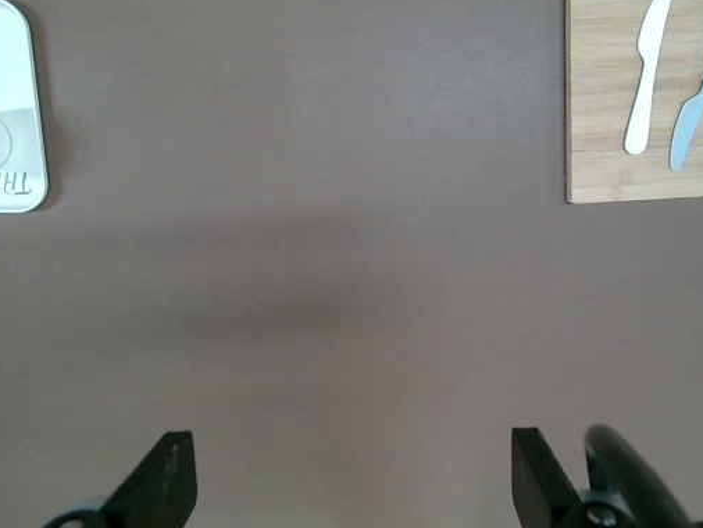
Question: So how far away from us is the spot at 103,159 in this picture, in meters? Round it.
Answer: 0.59 meters

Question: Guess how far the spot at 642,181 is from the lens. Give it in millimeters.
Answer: 546 millimeters

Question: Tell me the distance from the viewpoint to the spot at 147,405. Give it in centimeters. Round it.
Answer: 66 centimeters

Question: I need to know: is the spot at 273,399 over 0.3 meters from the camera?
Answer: Yes

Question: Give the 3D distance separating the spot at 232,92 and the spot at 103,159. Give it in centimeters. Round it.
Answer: 16 centimeters

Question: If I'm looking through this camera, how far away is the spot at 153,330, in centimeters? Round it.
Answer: 63 centimeters

